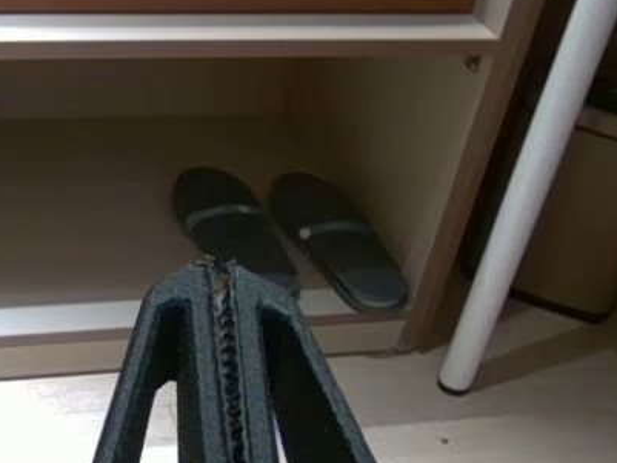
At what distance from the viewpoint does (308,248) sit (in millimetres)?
1315

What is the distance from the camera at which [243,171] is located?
1.459m

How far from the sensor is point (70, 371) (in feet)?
3.826

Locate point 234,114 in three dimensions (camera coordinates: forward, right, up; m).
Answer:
(1.561, -0.121, 0.176)

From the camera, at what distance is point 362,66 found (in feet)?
4.453

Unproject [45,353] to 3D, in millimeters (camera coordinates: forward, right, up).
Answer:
(1144, -314, -144)

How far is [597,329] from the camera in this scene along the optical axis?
1.418 metres

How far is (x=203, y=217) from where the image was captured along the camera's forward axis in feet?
4.349

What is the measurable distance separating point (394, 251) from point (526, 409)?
25.4cm

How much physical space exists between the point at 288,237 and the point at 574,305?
0.411 metres

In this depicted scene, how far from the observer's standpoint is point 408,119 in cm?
126.8

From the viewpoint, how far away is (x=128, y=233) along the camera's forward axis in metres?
1.299

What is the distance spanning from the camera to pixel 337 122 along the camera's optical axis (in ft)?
4.712

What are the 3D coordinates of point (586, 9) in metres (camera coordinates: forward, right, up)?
(1.025, 0.251, 0.203)
